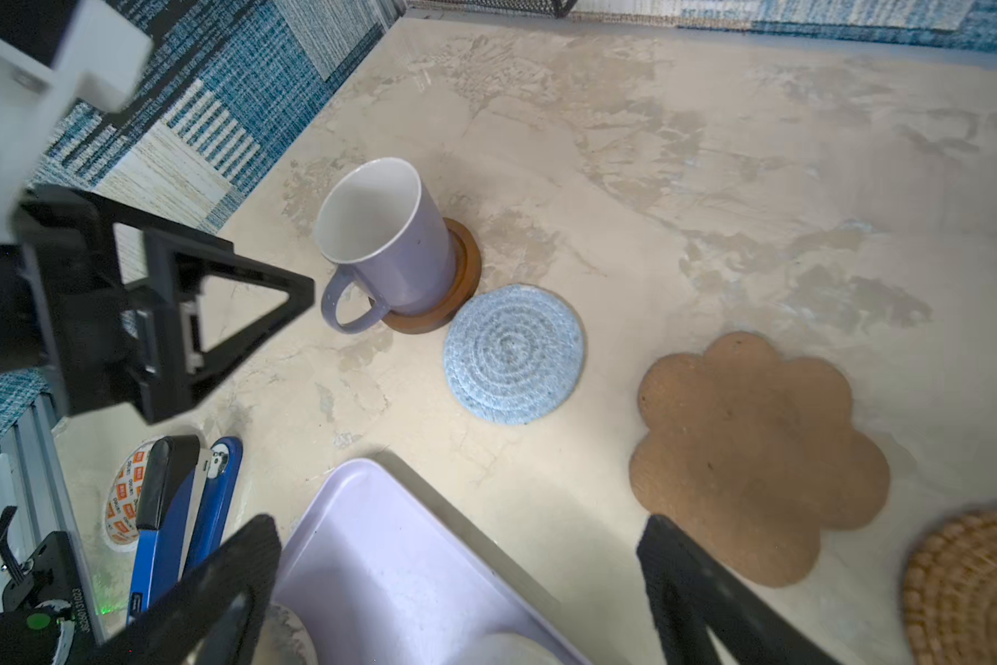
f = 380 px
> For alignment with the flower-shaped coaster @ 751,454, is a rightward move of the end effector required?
Yes
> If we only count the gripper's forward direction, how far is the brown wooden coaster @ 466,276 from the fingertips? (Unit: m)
0.240 metres
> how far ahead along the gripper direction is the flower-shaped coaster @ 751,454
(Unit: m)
0.093 metres
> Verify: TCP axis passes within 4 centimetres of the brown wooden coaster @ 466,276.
Yes
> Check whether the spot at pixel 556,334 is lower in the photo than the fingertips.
No
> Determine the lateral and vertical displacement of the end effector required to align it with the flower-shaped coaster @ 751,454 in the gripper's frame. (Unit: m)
0.165 metres to the right / 0.065 metres down
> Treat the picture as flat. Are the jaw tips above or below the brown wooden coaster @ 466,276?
Below
